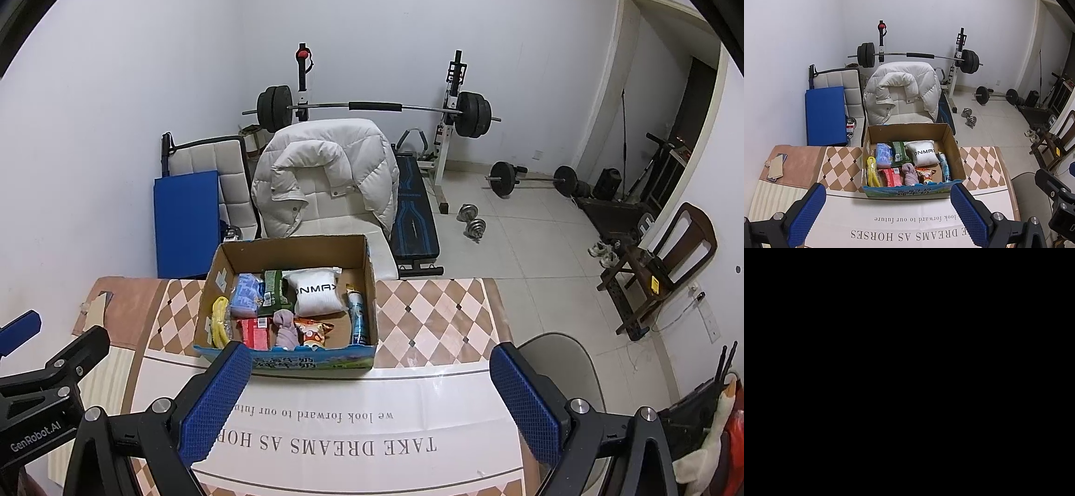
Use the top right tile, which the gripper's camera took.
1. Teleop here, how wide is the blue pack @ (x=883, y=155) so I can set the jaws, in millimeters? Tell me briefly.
Width-wise, the blue pack @ (x=883, y=155) comes in at 67 millimeters.
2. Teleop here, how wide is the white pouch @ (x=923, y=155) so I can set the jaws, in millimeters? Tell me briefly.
Width-wise, the white pouch @ (x=923, y=155) comes in at 100 millimeters.
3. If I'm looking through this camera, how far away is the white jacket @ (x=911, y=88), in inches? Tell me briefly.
The depth of the white jacket @ (x=911, y=88) is 40.4 inches.
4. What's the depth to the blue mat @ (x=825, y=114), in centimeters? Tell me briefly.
The z-distance from the camera to the blue mat @ (x=825, y=114) is 97.2 centimeters.
